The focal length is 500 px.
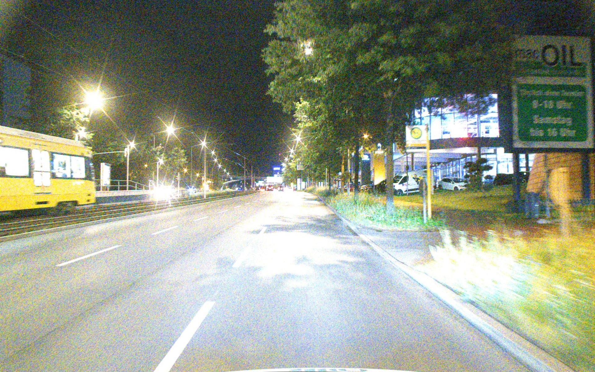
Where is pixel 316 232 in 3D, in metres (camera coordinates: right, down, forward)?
(0.48, 1.61, 17.05)

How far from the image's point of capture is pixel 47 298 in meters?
6.76

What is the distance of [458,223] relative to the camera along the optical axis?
1802 cm

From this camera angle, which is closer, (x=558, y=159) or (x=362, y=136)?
(x=558, y=159)

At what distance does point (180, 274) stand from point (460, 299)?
4770 millimetres

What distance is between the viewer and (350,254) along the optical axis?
11.9 metres

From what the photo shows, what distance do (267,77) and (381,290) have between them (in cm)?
1316

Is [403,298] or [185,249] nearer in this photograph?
[403,298]

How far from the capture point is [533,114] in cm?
2155

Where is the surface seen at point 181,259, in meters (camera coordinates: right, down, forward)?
(-2.55, 1.52, 10.55)

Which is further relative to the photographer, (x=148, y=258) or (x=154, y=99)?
(x=154, y=99)

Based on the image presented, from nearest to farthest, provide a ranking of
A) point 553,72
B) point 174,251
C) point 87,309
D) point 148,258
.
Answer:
point 87,309
point 148,258
point 174,251
point 553,72

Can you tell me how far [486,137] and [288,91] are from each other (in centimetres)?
4468

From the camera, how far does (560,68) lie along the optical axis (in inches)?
857

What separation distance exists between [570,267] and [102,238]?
39.3 ft

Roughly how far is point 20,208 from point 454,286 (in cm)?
1964

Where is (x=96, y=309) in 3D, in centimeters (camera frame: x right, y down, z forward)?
(-259, 151, 628)

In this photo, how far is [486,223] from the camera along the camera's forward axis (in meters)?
17.7

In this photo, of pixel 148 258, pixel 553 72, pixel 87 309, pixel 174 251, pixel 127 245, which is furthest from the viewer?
pixel 553 72

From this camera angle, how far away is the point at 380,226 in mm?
17645

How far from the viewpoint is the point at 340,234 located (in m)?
16.4

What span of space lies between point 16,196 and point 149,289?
16.2 meters

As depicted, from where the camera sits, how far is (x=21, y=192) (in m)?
21.0
